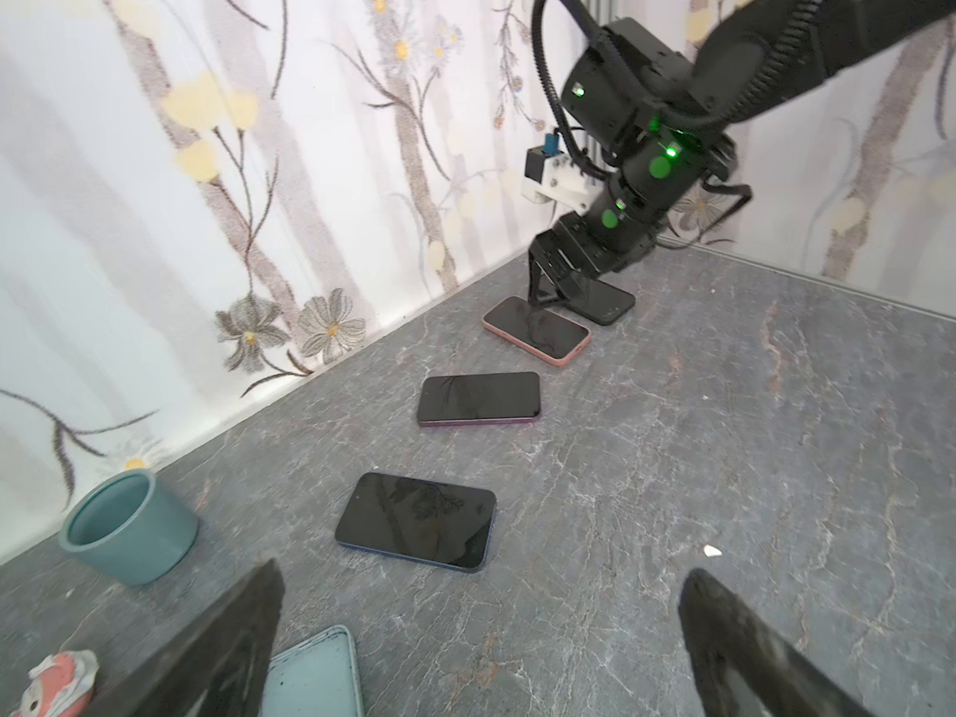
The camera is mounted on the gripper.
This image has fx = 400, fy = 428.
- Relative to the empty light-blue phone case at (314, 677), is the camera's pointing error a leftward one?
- No
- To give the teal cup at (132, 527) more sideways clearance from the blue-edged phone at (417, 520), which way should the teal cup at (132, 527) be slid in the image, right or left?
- Left
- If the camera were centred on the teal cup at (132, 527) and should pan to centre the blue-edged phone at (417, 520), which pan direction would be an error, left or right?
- Left
